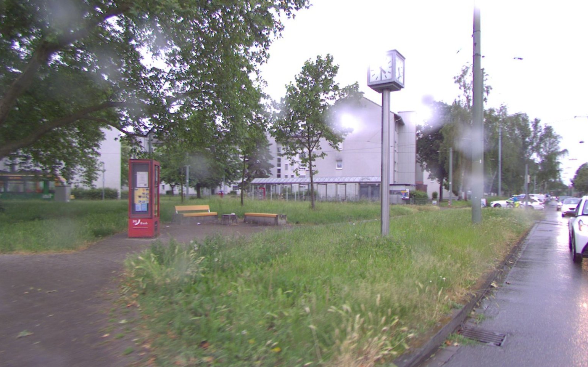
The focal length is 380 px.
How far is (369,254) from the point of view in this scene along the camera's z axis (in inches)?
280

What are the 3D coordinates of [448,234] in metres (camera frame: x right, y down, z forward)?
(3.74, 1.18, 9.01)

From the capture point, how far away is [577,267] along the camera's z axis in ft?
26.5

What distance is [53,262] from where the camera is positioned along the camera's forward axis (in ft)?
24.2

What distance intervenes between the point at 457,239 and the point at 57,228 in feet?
32.1

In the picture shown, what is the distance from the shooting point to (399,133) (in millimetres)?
54756

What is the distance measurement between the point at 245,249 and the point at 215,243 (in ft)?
3.40

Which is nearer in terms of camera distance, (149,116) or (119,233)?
(119,233)

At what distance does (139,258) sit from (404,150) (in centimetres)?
5190

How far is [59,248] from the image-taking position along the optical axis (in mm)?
8619

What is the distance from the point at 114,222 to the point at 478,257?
1109 cm

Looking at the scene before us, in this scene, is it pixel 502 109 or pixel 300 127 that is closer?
pixel 300 127

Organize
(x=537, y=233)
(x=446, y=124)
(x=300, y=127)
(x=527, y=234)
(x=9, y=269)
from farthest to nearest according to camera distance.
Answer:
(x=446, y=124)
(x=300, y=127)
(x=537, y=233)
(x=527, y=234)
(x=9, y=269)

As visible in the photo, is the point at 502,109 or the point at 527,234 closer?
the point at 527,234

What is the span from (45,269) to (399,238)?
689cm

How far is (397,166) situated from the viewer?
52.5 metres

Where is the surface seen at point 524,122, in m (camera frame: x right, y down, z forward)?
(39.14, -9.91, 63.43)

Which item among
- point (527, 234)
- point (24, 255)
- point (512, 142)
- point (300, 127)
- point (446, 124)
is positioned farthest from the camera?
point (512, 142)

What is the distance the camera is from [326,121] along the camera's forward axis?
2441 cm

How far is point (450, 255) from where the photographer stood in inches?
263

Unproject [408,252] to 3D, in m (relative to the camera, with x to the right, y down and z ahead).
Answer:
(2.26, 1.30, 7.37)

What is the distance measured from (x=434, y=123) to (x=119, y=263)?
53223 mm

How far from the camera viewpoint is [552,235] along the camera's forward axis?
13379 mm
